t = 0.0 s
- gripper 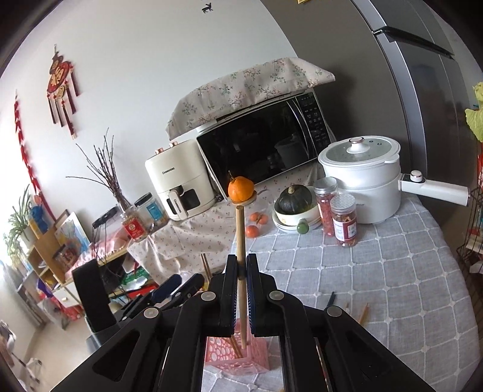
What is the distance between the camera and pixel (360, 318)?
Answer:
236 mm
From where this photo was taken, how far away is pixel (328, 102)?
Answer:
700 mm
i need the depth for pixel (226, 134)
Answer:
562 mm
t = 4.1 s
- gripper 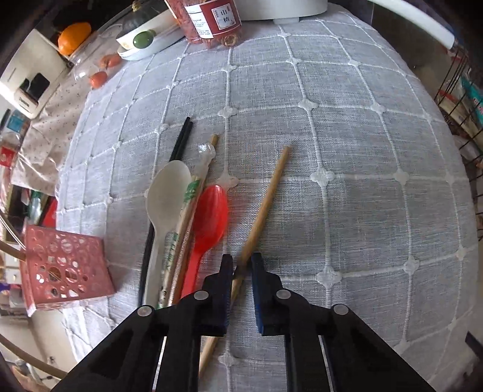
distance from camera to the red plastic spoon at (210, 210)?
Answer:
129 mm
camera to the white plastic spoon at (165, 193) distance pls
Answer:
133 mm
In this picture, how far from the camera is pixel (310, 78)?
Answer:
138 mm
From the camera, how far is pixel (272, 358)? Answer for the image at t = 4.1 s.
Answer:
105 mm
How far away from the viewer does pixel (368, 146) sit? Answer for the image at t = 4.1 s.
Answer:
117 mm
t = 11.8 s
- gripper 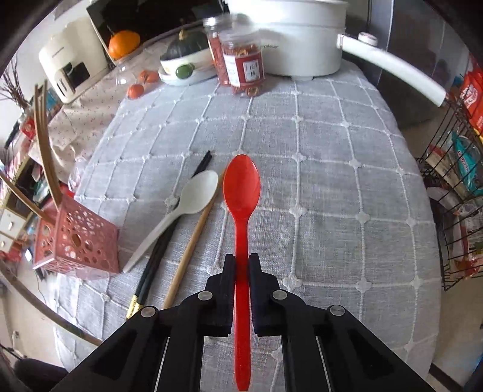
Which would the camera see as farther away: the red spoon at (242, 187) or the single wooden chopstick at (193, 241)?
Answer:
the single wooden chopstick
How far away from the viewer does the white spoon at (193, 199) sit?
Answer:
191 mm
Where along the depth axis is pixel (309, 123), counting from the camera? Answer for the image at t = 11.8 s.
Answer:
222 mm
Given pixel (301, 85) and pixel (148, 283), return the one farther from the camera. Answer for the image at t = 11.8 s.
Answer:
pixel (301, 85)
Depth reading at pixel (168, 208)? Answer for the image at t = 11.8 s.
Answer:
206 mm
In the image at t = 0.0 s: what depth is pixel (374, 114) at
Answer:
470 mm
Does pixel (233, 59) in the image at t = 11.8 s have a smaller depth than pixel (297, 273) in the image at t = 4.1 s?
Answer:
no
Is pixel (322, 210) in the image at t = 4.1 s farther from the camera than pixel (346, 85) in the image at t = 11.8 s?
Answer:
no
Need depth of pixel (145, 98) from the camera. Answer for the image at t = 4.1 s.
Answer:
183 mm
